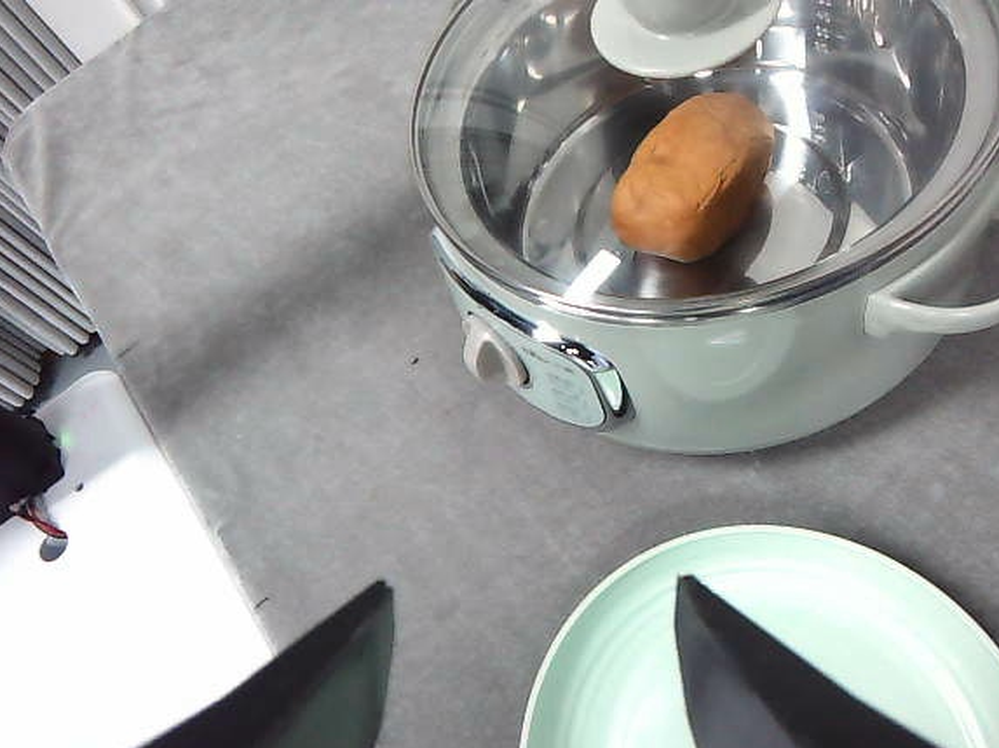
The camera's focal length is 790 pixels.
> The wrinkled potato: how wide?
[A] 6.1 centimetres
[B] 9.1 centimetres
[A]
